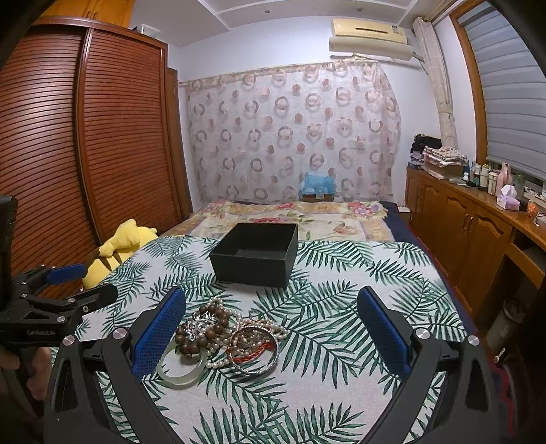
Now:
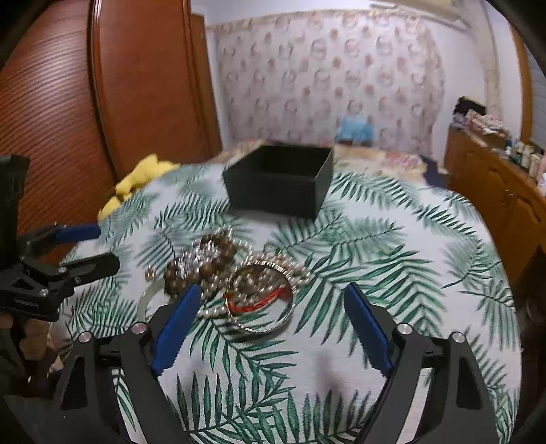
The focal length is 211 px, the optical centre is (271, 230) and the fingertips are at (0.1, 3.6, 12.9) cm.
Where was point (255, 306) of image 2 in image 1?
[250, 356]
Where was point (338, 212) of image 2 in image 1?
[303, 281]
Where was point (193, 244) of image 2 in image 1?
[194, 314]
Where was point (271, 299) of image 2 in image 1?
[260, 350]
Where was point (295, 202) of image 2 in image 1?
[270, 276]
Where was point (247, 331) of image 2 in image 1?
[247, 374]
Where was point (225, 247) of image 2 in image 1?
[220, 316]
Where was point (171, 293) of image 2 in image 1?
[184, 352]
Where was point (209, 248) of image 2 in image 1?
[206, 317]
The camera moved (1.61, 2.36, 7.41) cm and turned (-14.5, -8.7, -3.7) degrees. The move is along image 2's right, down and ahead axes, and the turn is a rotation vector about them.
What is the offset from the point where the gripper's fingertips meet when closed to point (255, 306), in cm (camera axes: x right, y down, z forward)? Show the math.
Match in image 1: (250, 356)
Lens distortion: too large to triangulate
Depth ~ 16.7 cm
Right of the camera ~ -1.4 cm
Down from the camera ~ 6.3 cm
Offset = (right, down, depth) - fingertips = (-1.4, 6.3, 16.7) - (0.1, 3.6, 12.9) = (-1.5, 2.7, 3.8) cm
If I closed now, would that point be between the fingertips? no
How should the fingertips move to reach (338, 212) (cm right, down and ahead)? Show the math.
Match in image 1: (303, 281)
Lens distortion: too large to triangulate
Depth ~ 26.6 cm
Right of the camera ~ 8.7 cm
Down from the camera ~ -2.3 cm
Offset = (right, down, depth) - fingertips = (8.7, -2.3, 26.6) - (0.1, 3.6, 12.9) = (8.6, -5.9, 13.7) cm
If I closed now, would that point be between the fingertips? no
